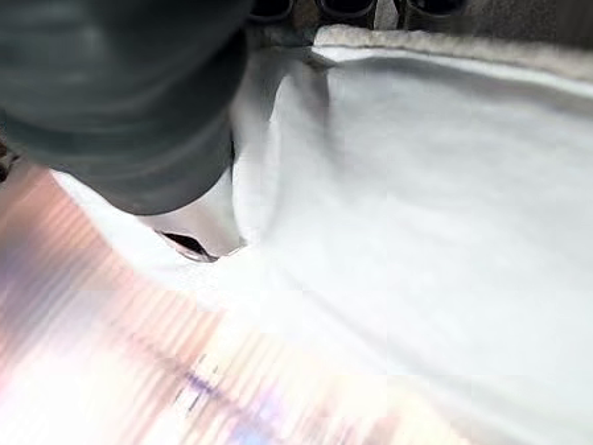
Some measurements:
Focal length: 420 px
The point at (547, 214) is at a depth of 8.7 cm.
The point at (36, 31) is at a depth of 5.9 cm.
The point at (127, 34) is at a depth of 6.2 cm.
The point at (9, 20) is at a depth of 5.8 cm.
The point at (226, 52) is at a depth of 8.3 cm.
